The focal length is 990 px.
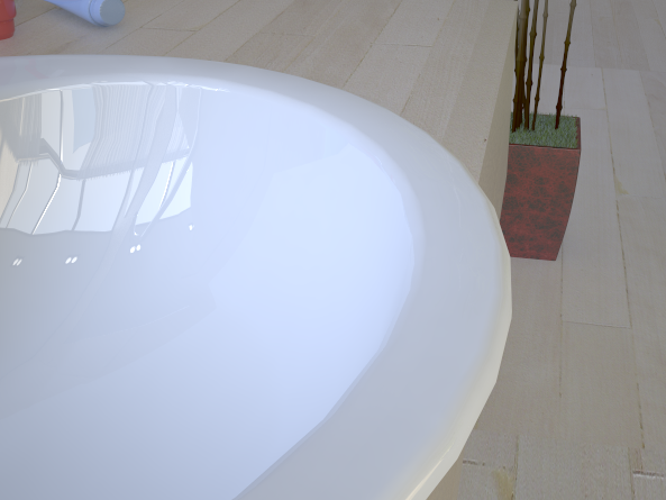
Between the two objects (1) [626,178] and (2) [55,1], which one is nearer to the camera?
(2) [55,1]

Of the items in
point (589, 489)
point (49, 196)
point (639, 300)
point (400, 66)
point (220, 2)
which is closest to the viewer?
point (49, 196)

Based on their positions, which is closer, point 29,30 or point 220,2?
point 29,30

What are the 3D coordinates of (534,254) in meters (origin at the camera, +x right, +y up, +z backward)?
(0.42, -0.01, -2.09)

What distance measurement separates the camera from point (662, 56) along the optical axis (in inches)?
173

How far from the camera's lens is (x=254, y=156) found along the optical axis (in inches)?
24.5

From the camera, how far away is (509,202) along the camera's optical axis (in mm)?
2027

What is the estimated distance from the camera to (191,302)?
62 cm

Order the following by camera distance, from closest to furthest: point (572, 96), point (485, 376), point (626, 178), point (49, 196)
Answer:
1. point (485, 376)
2. point (49, 196)
3. point (626, 178)
4. point (572, 96)

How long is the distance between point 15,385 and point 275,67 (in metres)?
0.27

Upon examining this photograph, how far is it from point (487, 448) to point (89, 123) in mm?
1055

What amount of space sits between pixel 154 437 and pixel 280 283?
11 centimetres

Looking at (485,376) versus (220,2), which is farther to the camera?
(220,2)

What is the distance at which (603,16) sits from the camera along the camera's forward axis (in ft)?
16.7

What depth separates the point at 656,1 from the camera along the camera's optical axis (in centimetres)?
539

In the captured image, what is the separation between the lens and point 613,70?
3.31m

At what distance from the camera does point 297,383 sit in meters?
0.51

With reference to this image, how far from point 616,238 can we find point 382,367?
76.0 inches

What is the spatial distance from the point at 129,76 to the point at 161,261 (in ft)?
0.40

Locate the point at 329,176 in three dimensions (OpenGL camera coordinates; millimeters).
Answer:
(-2, 42, -569)

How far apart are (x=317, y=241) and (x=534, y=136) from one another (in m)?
1.51

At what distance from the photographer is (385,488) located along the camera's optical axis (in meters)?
0.29

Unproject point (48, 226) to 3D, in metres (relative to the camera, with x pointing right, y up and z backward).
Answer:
(-0.18, 0.02, -0.64)
